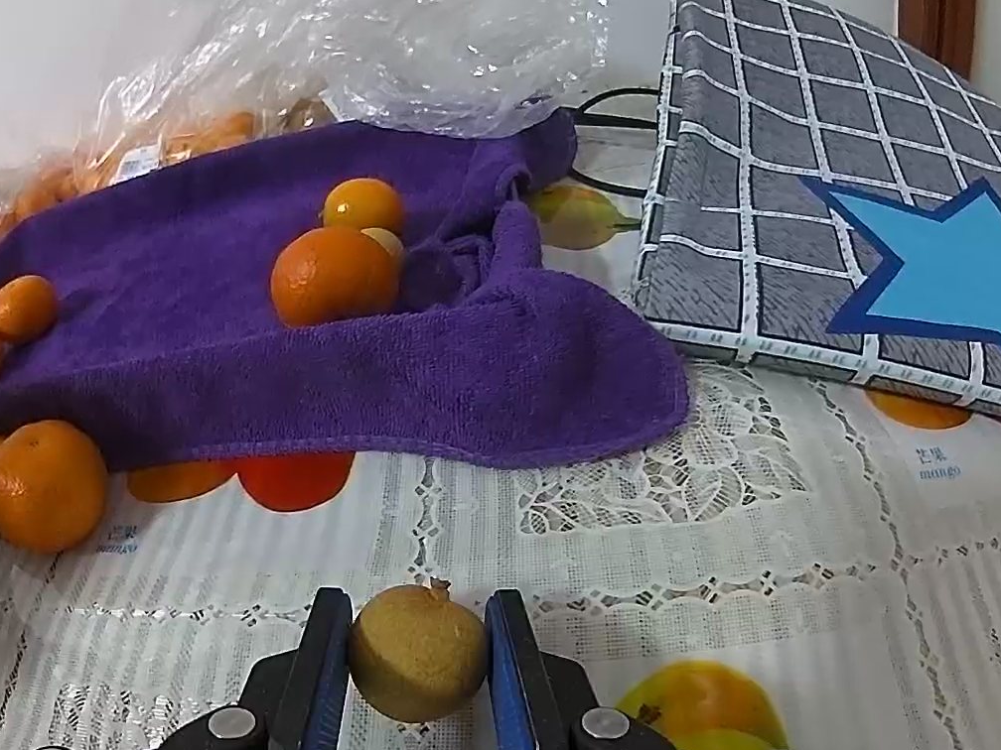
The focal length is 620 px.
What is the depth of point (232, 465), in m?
0.187
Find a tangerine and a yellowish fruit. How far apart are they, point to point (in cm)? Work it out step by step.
Tangerine: pixel (45, 495), depth ≈ 15.7 cm
Yellowish fruit: pixel (419, 652), depth ≈ 10.4 cm
Offset in the image plane ≈ 11.2 cm
Depth offset = 15.7 - 10.4 = 5.3 cm
Straight-line distance = sqrt(offset in the image plane^2 + depth offset^2) = sqrt(11.2^2 + 5.3^2) = 12.4 cm
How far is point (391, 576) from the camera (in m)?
0.149
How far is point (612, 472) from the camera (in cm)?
15.6
